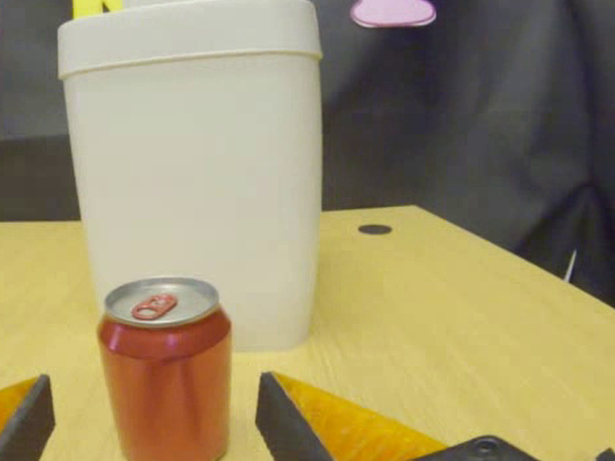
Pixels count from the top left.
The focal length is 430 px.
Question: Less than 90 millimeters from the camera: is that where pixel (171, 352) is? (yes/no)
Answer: no

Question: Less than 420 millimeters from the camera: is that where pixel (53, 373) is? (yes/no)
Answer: yes

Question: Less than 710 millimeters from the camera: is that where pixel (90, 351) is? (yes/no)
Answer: yes

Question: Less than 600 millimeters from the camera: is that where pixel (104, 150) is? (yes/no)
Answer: yes

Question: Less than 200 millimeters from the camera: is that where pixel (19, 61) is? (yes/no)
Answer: no

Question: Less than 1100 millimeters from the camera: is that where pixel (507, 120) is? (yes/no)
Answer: yes

